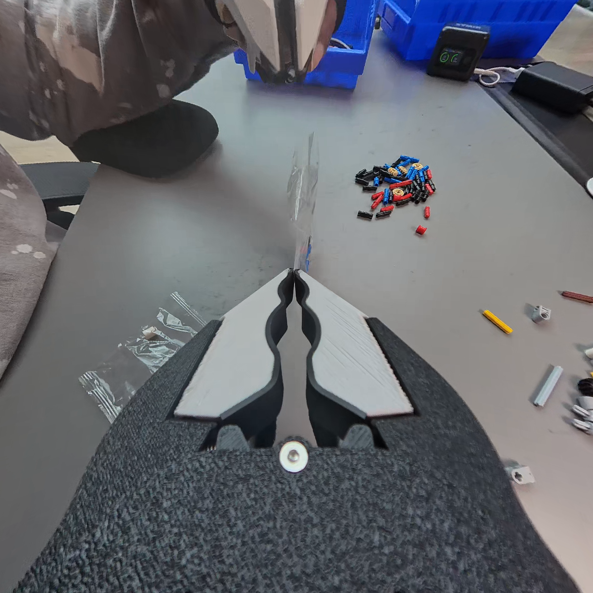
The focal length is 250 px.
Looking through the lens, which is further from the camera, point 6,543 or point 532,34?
point 532,34

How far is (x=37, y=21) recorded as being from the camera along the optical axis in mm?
240

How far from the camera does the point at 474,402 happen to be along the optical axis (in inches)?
6.94

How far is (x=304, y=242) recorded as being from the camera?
0.14 m

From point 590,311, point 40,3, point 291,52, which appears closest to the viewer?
point 291,52

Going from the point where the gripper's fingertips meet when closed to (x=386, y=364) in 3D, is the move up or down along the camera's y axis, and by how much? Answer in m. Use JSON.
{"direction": "down", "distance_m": 0.036}

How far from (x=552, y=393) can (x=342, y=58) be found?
47.5 centimetres

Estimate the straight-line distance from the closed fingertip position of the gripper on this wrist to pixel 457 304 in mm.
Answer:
154

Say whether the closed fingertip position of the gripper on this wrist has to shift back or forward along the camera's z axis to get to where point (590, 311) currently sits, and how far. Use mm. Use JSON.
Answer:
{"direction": "forward", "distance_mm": 61}

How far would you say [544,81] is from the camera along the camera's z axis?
383 mm

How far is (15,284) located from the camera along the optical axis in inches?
7.71

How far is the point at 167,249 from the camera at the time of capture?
0.24 metres

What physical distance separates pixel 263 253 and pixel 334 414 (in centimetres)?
19.2

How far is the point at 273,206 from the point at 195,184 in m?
0.10

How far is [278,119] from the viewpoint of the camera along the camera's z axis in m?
0.36

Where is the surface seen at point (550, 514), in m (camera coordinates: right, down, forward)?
(0.149, 0.128, 0.146)

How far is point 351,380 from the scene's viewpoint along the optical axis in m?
0.07

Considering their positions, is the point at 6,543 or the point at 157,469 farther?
the point at 6,543

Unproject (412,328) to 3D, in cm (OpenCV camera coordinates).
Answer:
(9.5, 2.6, 20.4)

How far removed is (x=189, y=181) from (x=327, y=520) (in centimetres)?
33.1

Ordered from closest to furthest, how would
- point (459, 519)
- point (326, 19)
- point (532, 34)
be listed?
1. point (459, 519)
2. point (326, 19)
3. point (532, 34)

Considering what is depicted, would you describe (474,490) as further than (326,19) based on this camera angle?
No

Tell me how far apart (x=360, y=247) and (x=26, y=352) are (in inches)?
11.41

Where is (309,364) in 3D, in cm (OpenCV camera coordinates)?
(0.4, 2.2, 7.9)

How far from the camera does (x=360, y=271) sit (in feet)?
0.76

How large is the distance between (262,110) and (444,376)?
42.2 centimetres

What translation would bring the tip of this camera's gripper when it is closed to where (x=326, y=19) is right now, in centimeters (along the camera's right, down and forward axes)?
(1.9, -16.2, 0.6)
